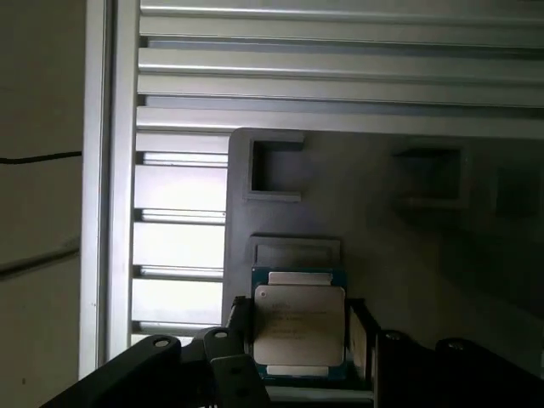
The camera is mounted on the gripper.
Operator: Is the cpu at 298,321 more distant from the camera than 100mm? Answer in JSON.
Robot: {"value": true}
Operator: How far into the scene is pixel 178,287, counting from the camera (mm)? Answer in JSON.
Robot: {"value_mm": 235}
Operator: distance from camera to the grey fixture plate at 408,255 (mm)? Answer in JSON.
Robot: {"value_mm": 225}
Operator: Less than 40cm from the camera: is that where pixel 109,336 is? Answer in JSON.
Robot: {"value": true}
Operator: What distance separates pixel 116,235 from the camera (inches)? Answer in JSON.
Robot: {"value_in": 9.2}
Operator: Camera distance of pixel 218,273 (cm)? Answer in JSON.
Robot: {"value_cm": 23.4}
